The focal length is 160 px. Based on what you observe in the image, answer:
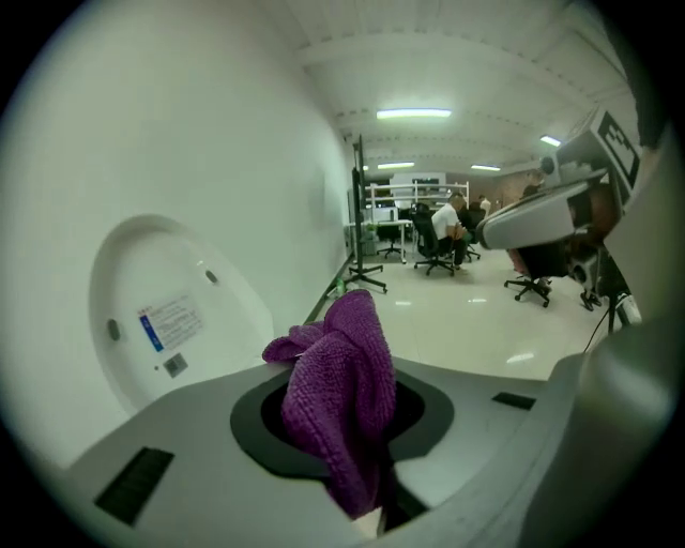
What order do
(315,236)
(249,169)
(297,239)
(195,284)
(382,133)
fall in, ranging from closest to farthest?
1. (195,284)
2. (249,169)
3. (297,239)
4. (315,236)
5. (382,133)

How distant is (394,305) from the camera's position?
5.396 feet

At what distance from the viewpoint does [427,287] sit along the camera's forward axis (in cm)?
188.0

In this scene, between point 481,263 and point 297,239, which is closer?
point 297,239

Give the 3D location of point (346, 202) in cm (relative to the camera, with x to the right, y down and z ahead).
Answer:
(5.8, -139.9, 307.8)

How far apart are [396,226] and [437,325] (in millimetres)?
2135

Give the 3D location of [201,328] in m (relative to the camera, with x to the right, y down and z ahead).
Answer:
(-0.350, 0.137, 0.313)

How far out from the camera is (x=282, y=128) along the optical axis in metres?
0.909

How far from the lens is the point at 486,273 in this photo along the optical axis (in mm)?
2011

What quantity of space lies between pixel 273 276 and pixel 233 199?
18.86 inches

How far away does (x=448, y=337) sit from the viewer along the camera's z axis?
1116 millimetres

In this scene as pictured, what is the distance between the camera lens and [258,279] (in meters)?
0.785

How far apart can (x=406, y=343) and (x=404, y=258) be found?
193.9 cm

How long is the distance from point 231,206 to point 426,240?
2.273m

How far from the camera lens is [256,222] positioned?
77.1cm

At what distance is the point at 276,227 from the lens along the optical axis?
0.956 m

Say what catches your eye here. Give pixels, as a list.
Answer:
- lid [161,310]
- cloth [343,396]

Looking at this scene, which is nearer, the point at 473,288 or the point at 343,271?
the point at 473,288
